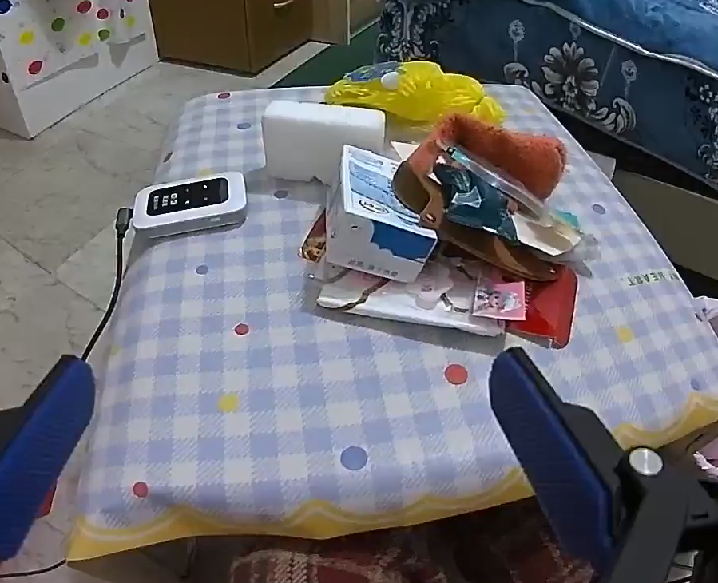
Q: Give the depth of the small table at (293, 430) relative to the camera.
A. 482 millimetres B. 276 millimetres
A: B.
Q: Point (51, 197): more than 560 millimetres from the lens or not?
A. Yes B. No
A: A.
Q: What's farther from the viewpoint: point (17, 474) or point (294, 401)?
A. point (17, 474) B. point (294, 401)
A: B.
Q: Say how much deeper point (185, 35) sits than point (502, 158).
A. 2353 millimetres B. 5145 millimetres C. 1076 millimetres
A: C.
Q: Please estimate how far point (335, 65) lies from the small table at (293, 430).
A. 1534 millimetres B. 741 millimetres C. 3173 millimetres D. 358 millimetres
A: A.
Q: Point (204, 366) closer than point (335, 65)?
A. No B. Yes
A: B.
